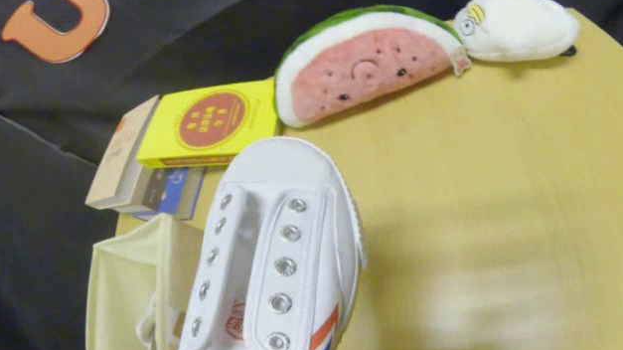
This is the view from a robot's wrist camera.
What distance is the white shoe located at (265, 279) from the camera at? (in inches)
approx. 5.0 inches
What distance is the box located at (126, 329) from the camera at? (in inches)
approx. 13.7 inches
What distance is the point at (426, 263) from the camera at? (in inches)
approx. 12.4 inches
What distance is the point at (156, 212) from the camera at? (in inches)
approx. 21.7 inches
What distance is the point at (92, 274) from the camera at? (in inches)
approx. 13.8 inches
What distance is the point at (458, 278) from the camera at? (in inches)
approx. 11.3 inches
